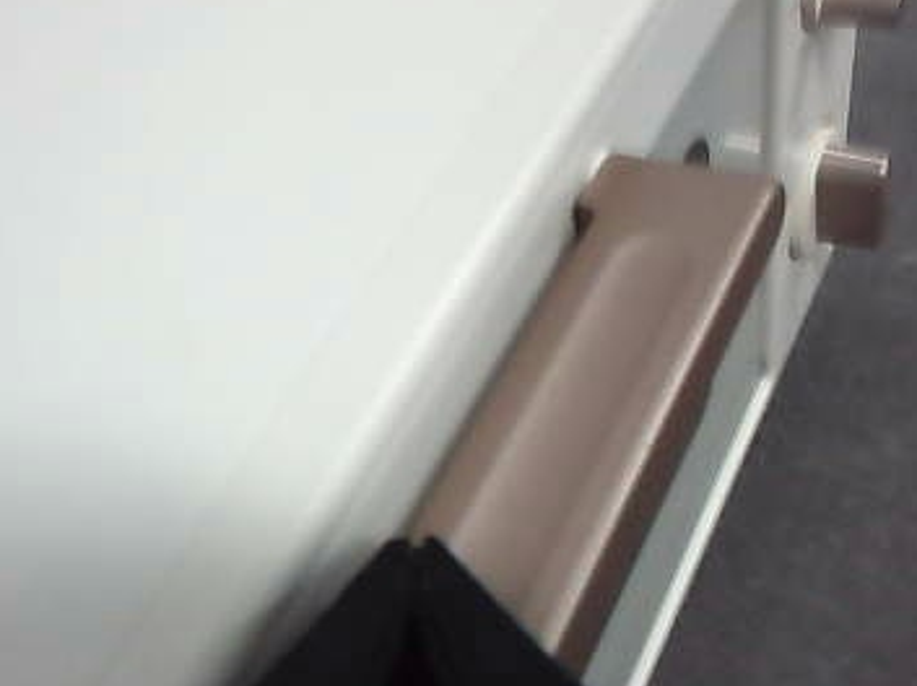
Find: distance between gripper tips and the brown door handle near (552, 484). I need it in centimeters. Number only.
3.1
